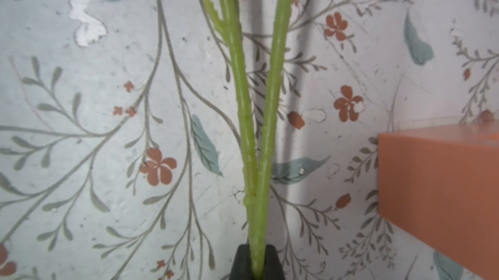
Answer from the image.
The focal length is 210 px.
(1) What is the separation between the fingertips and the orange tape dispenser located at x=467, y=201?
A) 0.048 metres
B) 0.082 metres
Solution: B
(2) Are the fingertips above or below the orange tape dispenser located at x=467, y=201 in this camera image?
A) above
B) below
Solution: B
